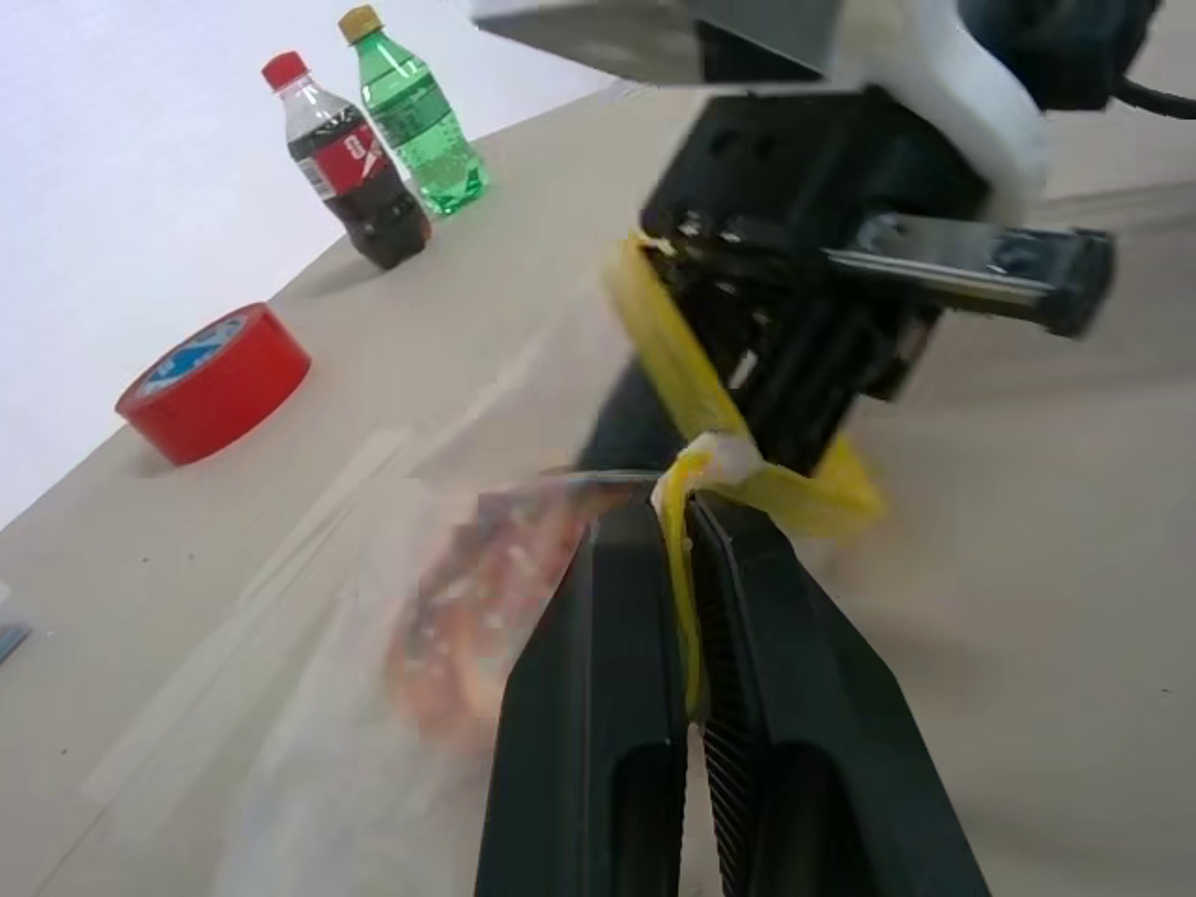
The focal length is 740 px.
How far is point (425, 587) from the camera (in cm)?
23.9
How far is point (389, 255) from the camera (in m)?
0.575
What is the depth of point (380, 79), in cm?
54.7
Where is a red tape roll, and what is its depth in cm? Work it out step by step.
Location: (217, 384)
Opposite edges: (149, 440), (284, 329)
Size in pixels = √((284 - 149)² + (440 - 329)²) = 175 px
Physical size ≈ 10.7 cm
Distance from the camera = focal length · physical size / size in pixels = 740 · 10.7 / 175 = 45.2 cm
